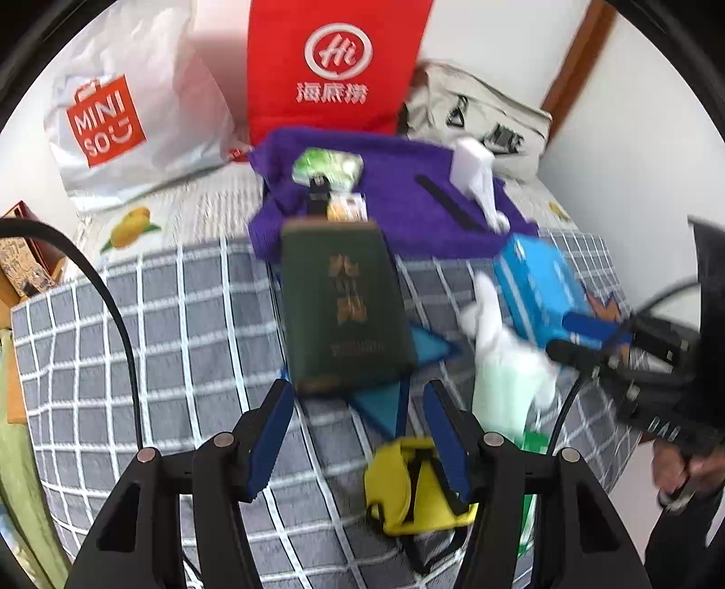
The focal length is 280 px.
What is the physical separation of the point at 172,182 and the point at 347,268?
0.295 metres

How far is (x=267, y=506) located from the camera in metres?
0.152

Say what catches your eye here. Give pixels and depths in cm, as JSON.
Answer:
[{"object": "purple terry towel", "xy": [408, 218], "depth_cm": 30.7}, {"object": "dark green rectangular box", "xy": [345, 304], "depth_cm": 17.1}, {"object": "grey checked bedcover", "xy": [181, 317], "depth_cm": 20.0}]

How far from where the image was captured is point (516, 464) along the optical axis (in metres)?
0.060

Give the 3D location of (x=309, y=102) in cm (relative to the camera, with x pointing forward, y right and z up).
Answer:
(29.5, -6.6, 28.9)

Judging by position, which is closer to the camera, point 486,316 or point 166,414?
point 166,414

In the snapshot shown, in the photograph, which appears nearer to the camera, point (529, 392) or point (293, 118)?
point (529, 392)

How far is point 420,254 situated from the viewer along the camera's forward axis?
27.4cm

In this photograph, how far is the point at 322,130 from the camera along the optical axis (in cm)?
32.5

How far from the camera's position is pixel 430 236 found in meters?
0.254

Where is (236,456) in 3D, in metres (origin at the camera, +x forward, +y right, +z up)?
(0.067, -0.035, -0.041)

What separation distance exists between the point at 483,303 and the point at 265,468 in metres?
0.229

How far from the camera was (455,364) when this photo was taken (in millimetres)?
235

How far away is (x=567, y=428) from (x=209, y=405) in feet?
1.148

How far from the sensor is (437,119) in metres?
0.357

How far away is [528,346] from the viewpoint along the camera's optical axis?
7.98 inches

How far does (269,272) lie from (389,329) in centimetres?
12.8
